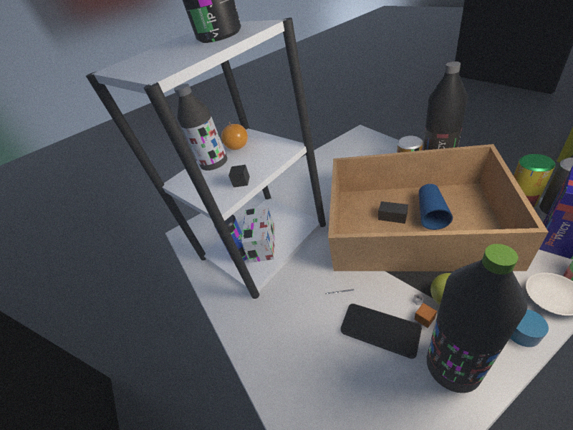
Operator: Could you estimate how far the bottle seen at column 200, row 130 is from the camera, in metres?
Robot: Around 0.619 metres.
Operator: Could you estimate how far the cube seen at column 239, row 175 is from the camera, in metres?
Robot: Around 0.596 metres.
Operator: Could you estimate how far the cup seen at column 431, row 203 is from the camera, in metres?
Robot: Around 0.732 metres.
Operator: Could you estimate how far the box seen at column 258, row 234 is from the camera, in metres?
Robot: Around 0.740 metres.
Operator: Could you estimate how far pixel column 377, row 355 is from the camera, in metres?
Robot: Around 0.575 metres.
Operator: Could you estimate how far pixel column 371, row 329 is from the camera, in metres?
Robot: Around 0.605 metres.
